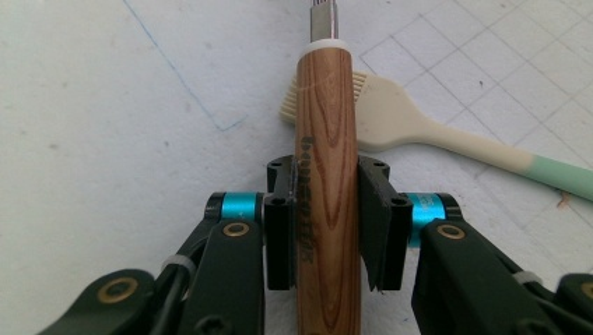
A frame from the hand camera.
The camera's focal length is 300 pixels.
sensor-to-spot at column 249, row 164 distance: 0.123 m
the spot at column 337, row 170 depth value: 0.082 m
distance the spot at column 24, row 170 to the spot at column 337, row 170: 0.132 m
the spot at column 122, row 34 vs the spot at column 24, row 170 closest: the spot at column 24, row 170
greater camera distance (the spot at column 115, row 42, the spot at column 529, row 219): the spot at column 115, row 42
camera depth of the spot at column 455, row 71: 0.134 m
